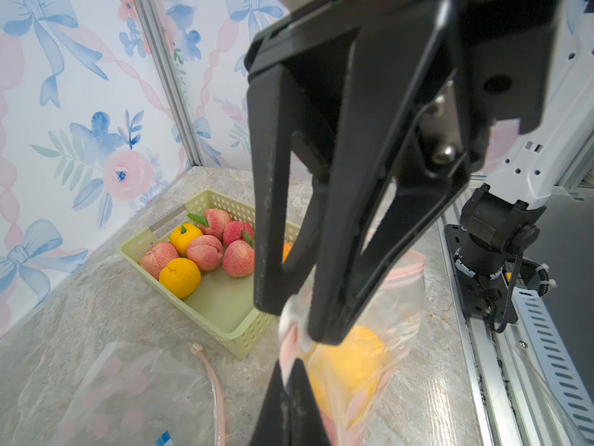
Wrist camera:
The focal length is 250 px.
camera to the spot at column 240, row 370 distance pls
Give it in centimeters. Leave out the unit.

35.3

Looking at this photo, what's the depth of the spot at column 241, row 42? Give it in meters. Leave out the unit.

0.616

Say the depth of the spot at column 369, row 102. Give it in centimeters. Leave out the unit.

6.1

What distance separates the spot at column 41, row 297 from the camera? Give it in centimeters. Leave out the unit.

47.4

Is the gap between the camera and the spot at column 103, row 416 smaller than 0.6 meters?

Yes.

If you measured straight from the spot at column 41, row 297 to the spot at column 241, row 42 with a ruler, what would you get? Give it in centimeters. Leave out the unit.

67.7

